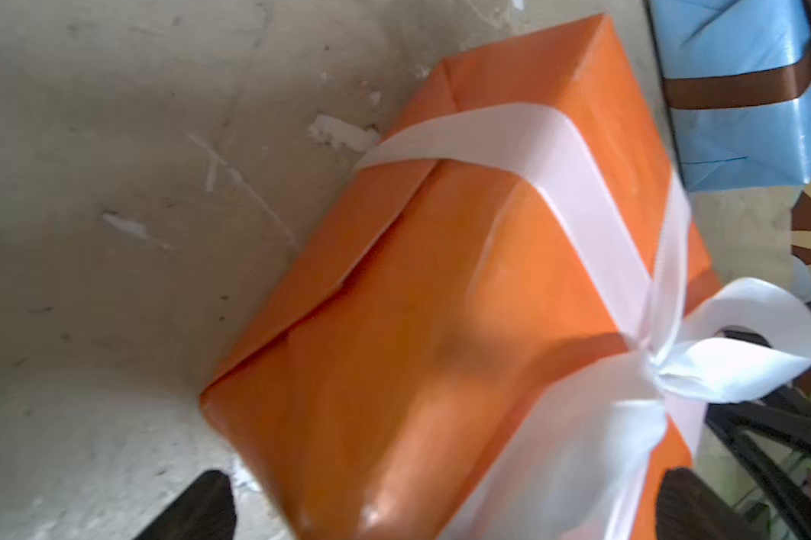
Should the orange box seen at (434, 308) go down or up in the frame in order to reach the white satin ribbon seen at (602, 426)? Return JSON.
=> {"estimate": "down"}
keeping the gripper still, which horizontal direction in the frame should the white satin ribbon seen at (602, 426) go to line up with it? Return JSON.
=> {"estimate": "left"}
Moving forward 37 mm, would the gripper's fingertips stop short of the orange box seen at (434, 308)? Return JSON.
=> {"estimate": false}
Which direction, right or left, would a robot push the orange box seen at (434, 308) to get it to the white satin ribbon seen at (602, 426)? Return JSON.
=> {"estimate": "right"}
